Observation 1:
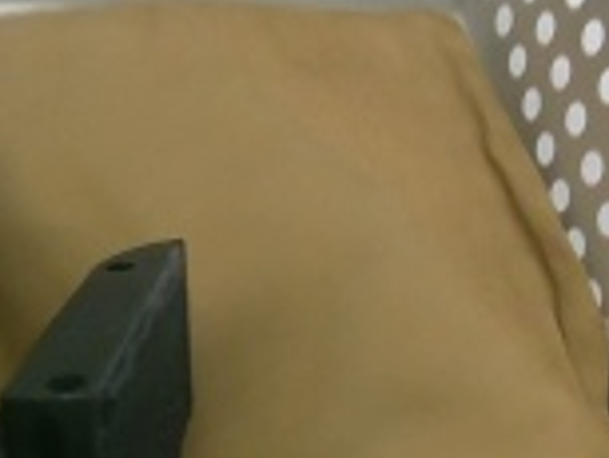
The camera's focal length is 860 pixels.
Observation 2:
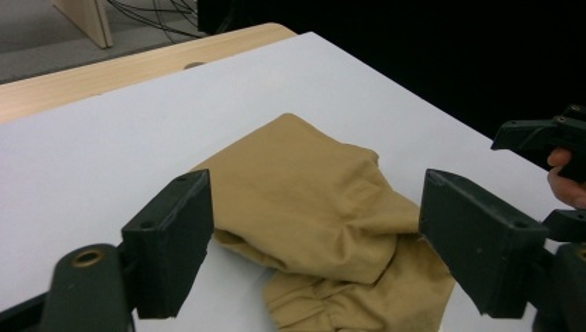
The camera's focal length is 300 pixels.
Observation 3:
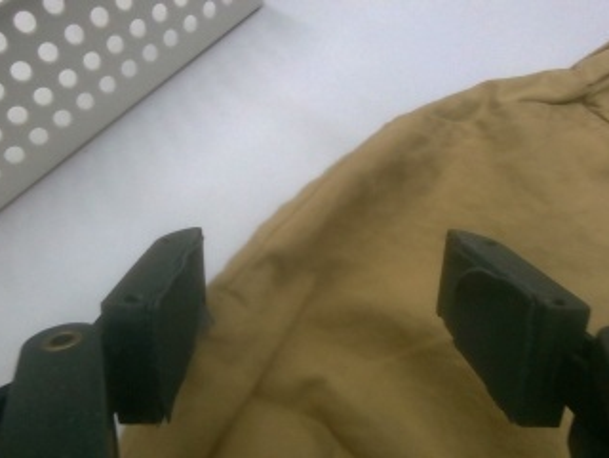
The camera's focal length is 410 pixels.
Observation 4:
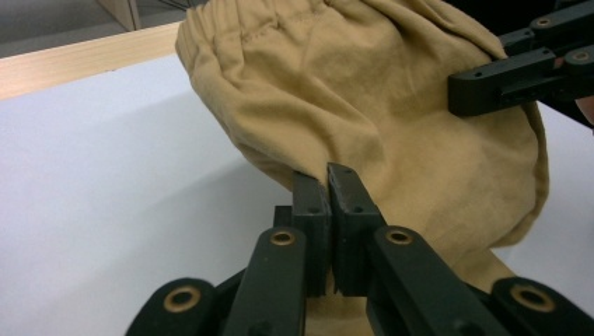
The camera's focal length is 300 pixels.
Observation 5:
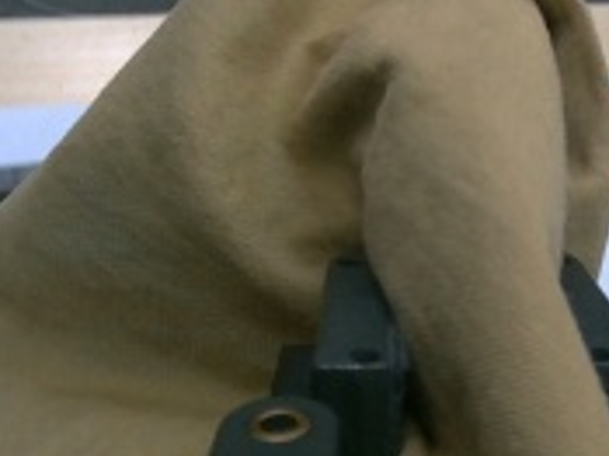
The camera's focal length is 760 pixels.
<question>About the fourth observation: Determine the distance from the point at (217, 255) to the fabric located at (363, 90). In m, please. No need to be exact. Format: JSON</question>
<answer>{"value_m": 0.14}</answer>
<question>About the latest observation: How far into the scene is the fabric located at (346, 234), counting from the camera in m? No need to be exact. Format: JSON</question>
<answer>{"value_m": 0.12}</answer>
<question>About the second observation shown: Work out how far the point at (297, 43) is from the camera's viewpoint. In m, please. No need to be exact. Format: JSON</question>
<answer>{"value_m": 0.55}</answer>
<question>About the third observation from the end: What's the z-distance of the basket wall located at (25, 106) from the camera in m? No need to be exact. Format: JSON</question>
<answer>{"value_m": 0.19}</answer>
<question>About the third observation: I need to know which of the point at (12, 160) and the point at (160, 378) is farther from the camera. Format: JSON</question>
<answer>{"value": "point at (12, 160)"}</answer>
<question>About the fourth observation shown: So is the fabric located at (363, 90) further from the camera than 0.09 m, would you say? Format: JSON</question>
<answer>{"value": true}</answer>
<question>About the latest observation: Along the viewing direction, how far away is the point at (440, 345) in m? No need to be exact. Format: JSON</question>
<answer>{"value_m": 0.08}</answer>
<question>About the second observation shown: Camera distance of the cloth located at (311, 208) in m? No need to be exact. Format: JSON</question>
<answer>{"value_m": 0.25}</answer>
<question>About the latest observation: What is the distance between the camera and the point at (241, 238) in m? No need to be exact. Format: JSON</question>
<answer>{"value_m": 0.12}</answer>
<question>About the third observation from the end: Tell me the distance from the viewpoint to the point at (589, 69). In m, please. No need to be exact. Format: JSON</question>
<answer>{"value_m": 0.22}</answer>
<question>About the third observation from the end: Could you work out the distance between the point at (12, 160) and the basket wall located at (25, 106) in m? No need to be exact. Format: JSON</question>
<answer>{"value_m": 0.03}</answer>
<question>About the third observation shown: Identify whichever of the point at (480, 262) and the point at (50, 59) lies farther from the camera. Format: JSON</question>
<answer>{"value": "point at (50, 59)"}</answer>
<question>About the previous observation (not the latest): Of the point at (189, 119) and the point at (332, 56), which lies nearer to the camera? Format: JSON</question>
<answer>{"value": "point at (332, 56)"}</answer>
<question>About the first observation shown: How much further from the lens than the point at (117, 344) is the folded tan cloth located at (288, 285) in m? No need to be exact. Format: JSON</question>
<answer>{"value_m": 0.12}</answer>
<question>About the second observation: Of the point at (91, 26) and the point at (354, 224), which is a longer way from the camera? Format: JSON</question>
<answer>{"value": "point at (91, 26)"}</answer>
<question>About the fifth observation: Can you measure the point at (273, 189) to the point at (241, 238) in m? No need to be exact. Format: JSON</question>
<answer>{"value_m": 0.01}</answer>
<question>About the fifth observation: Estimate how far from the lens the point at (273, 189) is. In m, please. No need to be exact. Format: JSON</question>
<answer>{"value_m": 0.12}</answer>
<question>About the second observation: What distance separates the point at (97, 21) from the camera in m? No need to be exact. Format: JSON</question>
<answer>{"value_m": 1.45}</answer>
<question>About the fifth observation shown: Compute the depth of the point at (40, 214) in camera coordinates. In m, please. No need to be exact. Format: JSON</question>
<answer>{"value_m": 0.13}</answer>
